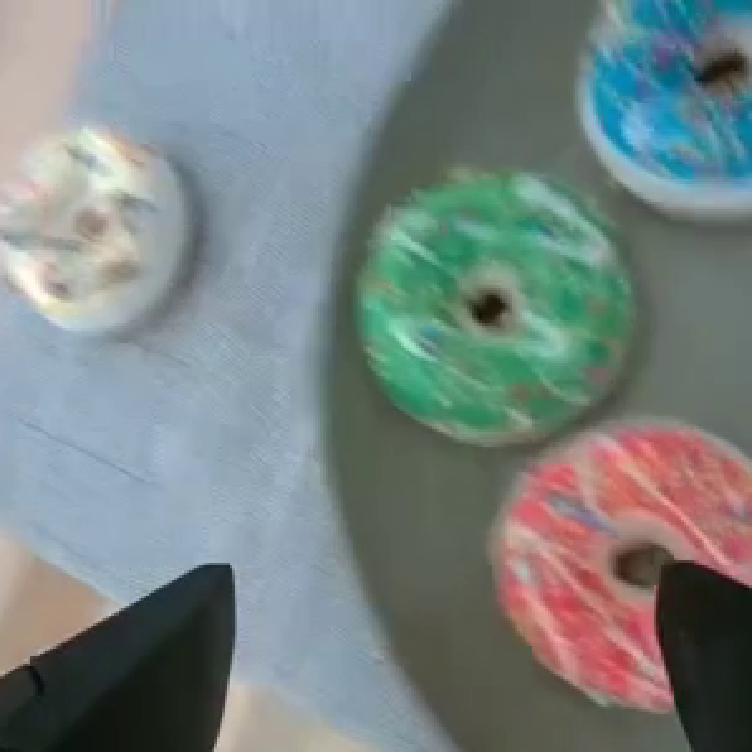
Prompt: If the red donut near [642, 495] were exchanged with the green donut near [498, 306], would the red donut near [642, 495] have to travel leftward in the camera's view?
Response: Yes.

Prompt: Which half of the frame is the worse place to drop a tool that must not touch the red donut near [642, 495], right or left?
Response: Right.

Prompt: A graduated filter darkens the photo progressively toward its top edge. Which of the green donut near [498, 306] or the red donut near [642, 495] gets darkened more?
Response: The green donut.

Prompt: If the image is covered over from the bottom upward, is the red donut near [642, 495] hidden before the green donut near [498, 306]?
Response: Yes.

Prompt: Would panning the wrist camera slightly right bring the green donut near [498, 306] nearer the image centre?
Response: Yes.

